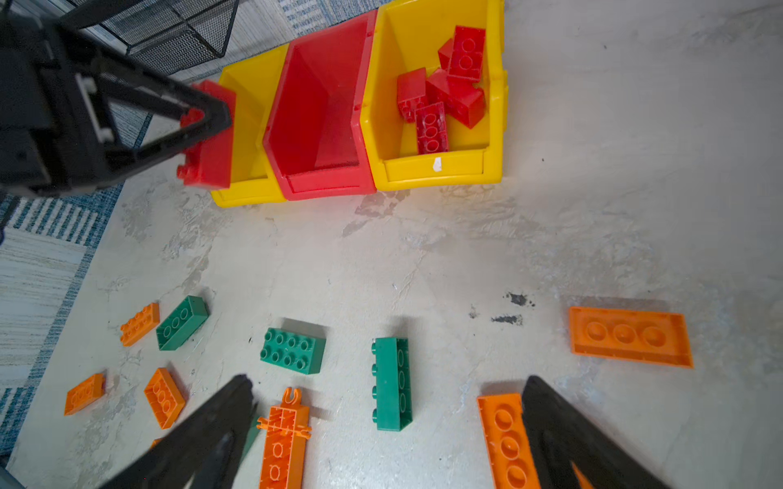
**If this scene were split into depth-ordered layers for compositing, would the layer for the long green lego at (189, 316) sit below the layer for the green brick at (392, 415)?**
yes

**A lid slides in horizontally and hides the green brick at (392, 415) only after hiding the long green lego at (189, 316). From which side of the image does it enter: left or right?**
left

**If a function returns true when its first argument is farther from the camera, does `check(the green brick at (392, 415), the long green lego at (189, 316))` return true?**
no

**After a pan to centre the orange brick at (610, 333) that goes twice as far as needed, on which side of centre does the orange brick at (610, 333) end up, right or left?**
left

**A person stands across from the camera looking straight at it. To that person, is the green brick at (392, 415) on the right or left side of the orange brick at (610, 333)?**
right

